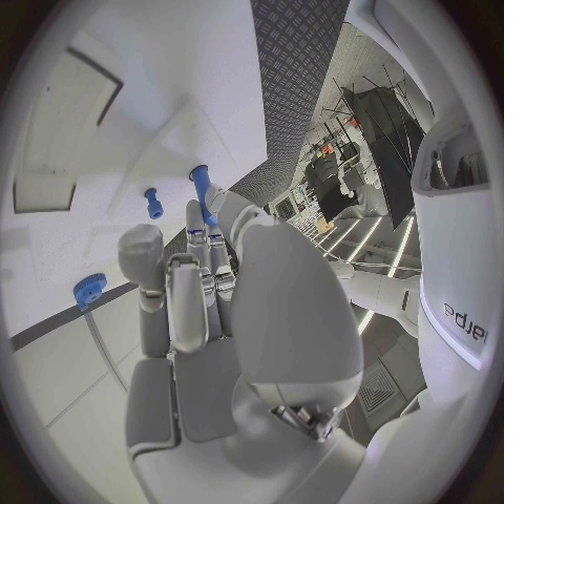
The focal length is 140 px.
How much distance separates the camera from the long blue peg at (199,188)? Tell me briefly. The distance between the lens and the long blue peg at (199,188) is 0.127 m.
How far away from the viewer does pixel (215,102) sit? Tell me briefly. From the lens, pixel (215,102) is about 0.074 m away.
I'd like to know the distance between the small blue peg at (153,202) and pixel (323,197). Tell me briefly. The small blue peg at (153,202) and pixel (323,197) sit about 2.841 m from each other.
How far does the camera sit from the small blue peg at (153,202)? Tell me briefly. The camera sees the small blue peg at (153,202) at a depth of 0.105 m.
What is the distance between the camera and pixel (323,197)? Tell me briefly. The camera is separated from pixel (323,197) by 2.367 m.
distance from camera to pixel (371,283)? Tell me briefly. The depth of pixel (371,283) is 0.313 m.
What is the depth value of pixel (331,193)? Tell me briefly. In camera coordinates, pixel (331,193) has a depth of 2.356 m.
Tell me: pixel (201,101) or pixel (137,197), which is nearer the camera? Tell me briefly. Of pixel (137,197) and pixel (201,101), the one nearer the lens is pixel (201,101).
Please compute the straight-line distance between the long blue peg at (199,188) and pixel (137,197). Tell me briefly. Measured in 3D, the distance from the long blue peg at (199,188) to pixel (137,197) is 0.059 m.
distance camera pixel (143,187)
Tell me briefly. From where the picture was taken, pixel (143,187) is about 0.096 m away.
